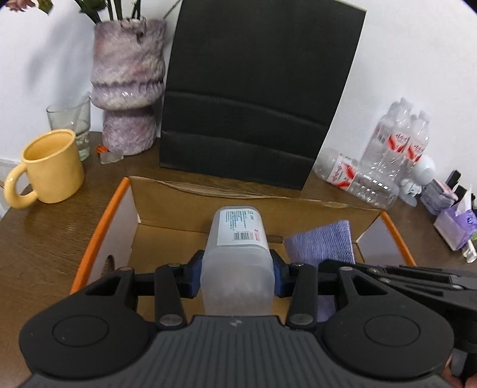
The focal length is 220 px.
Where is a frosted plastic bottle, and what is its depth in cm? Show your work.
Location: (237, 276)
Endpoints: (202, 260), (272, 260)
Size in the image = 272 - 202 = 70 px
True size ≈ 3.8 cm
Depth = focal length × true size / size in the image = 220 × 3.8 / 70 = 11.9 cm
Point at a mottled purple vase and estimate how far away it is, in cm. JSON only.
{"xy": [128, 64], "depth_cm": 25.1}
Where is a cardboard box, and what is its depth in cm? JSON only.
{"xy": [153, 224], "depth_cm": 25.8}
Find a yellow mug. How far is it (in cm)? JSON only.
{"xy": [52, 164], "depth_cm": 21.7}
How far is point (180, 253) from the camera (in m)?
0.242
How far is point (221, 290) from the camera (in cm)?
11.1
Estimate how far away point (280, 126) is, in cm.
31.9
